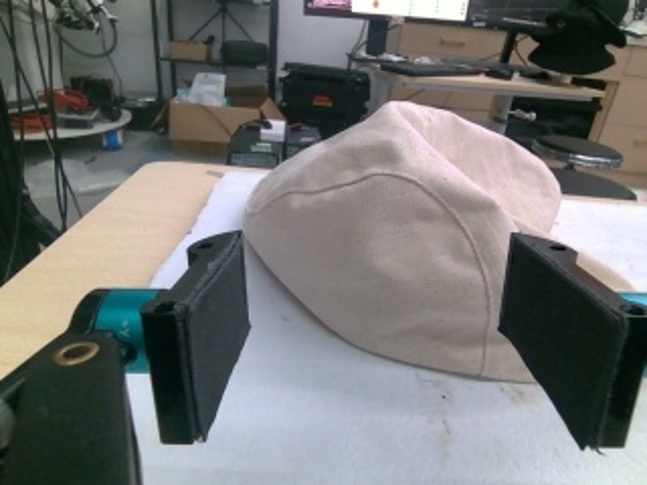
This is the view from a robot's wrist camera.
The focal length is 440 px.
- depth order pixel x=197, y=124 vs pixel x=199, y=320 - farther: pixel x=197, y=124
- deeper of pixel x=185, y=399 and the cap at x=411, y=233: the cap at x=411, y=233
- depth at pixel x=79, y=69: 2.740 meters
